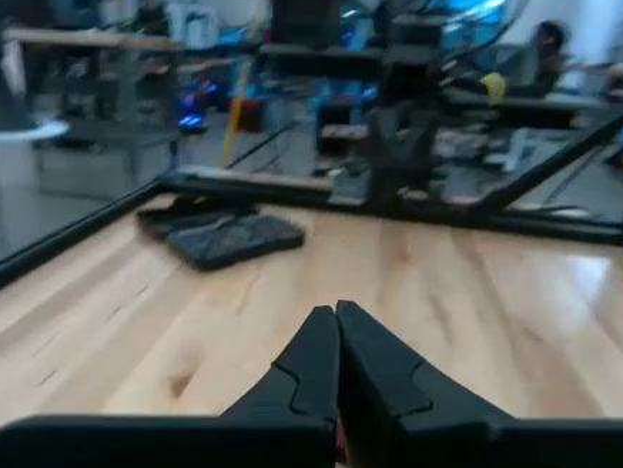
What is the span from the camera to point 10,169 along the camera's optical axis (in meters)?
3.433

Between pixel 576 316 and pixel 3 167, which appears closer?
pixel 576 316

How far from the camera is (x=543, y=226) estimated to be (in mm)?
710

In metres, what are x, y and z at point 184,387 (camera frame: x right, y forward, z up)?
(-0.098, 0.349, -0.118)

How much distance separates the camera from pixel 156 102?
3423 millimetres

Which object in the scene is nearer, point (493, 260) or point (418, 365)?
point (418, 365)

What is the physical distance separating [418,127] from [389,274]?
175 mm

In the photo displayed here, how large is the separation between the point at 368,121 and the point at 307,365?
446 mm

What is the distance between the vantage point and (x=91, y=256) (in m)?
0.543

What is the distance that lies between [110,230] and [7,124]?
1444mm

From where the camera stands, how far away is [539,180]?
2.233 ft

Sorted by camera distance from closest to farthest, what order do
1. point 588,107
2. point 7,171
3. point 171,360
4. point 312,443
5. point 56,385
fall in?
point 312,443, point 56,385, point 171,360, point 588,107, point 7,171

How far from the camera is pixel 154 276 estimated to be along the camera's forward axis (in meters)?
0.509

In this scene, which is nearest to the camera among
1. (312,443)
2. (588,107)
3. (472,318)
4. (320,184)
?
(312,443)

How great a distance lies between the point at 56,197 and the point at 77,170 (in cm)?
64.5

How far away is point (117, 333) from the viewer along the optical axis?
0.407 meters

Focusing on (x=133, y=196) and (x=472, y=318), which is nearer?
(x=472, y=318)

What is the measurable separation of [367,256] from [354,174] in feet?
0.909

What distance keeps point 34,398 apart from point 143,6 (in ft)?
11.667

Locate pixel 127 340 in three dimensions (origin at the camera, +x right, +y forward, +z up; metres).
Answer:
(-0.161, 0.397, -0.093)

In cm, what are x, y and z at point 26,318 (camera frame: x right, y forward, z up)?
(-26.4, 41.5, -7.8)

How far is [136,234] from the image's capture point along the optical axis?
61.2cm

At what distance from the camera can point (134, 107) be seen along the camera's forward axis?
2893mm
